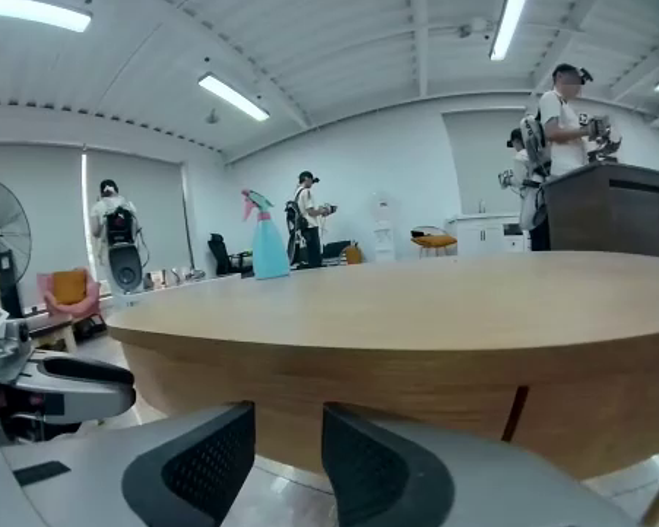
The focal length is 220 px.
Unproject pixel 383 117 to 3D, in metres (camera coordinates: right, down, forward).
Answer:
(0.895, -2.289, 3.262)

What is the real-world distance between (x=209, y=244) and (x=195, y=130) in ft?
6.32

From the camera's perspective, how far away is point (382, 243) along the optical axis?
3.14 metres

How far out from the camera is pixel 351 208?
352.7 cm

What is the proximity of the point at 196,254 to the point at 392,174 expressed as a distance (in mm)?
3394

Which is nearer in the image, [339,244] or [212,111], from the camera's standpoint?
[212,111]

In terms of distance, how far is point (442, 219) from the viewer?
3.15m

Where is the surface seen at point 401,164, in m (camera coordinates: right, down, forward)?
(1.092, -1.496, 3.266)

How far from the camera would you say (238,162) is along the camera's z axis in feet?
13.28

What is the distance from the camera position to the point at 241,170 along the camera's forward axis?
4034 millimetres

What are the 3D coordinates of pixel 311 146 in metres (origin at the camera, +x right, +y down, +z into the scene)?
(-0.249, -2.000, 3.632)

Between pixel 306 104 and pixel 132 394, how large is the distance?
12.854 feet

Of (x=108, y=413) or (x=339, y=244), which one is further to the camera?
(x=339, y=244)

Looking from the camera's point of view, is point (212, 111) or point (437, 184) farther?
point (437, 184)

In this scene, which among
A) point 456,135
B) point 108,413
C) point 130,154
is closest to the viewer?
point 108,413

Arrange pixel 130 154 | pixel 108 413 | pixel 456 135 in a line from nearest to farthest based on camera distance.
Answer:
pixel 108 413 → pixel 130 154 → pixel 456 135

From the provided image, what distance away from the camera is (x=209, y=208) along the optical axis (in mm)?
3611

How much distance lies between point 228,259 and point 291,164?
1.99 metres

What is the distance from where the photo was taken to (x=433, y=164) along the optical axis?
3.14 meters

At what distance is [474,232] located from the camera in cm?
262.8

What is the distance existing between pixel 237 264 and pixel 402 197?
291.2 cm

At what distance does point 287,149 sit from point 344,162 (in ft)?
3.54

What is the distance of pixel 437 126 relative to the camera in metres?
3.08
